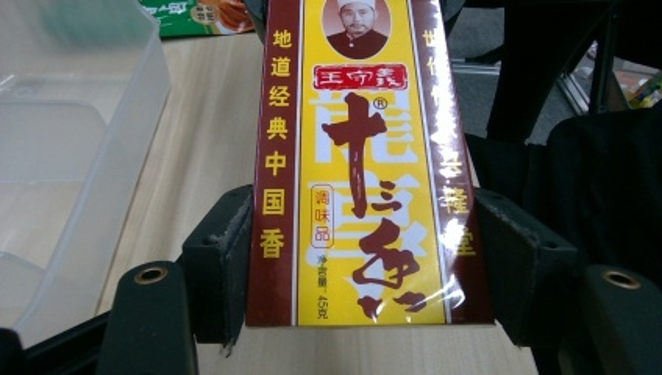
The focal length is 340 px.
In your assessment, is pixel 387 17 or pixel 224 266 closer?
pixel 224 266

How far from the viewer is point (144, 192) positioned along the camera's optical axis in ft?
0.692

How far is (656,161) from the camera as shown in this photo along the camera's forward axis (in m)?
0.247

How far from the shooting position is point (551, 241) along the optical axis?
64 mm

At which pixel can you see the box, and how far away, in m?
(359, 141), 0.089 m

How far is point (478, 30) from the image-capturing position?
1.491 metres

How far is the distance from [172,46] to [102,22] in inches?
2.68

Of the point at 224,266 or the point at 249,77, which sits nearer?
the point at 224,266

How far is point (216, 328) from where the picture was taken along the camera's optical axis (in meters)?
0.068

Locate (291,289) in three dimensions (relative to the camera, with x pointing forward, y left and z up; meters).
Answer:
(0.078, 0.009, -0.023)

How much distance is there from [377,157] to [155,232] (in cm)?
16.0

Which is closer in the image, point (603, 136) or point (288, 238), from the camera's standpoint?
point (288, 238)

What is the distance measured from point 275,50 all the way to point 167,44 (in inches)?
10.15

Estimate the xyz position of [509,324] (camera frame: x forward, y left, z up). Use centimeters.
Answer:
(7.1, -3.8, -2.9)

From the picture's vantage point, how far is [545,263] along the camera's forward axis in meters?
0.063

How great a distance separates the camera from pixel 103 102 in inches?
10.03

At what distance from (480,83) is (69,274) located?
55.44 inches

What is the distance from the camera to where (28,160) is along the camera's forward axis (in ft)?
0.638
